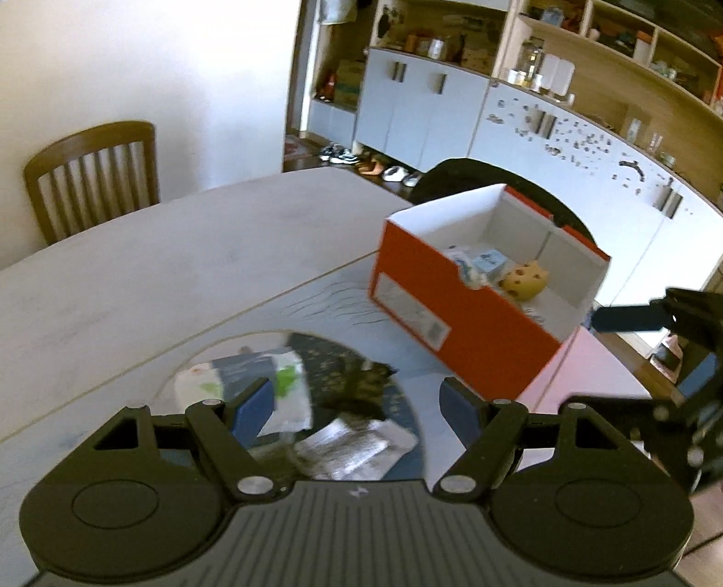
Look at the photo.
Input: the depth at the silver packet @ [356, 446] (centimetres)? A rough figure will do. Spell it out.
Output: Twenty-six centimetres
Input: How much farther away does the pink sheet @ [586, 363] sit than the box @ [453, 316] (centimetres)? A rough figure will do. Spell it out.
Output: Seven centimetres
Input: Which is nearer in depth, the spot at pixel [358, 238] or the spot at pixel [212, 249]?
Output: The spot at pixel [212, 249]
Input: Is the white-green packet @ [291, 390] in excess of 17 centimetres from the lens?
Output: Yes
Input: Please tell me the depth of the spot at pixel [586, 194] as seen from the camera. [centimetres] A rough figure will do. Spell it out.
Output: One hundred fifty-four centimetres
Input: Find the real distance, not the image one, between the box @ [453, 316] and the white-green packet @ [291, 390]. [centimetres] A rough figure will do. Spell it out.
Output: Sixteen centimetres
